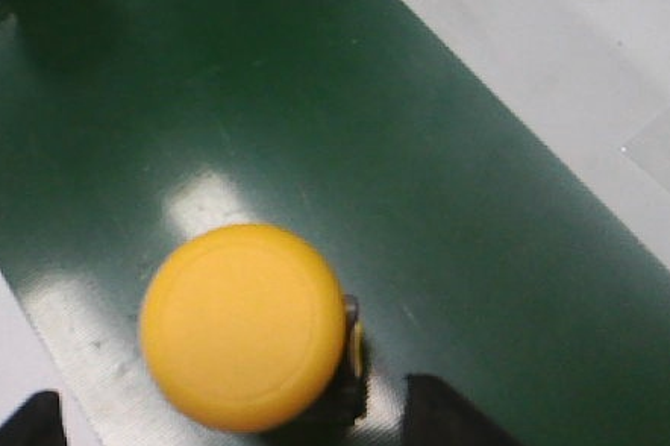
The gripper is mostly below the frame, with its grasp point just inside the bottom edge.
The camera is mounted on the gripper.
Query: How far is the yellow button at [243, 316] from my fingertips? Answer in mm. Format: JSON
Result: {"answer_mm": 22}
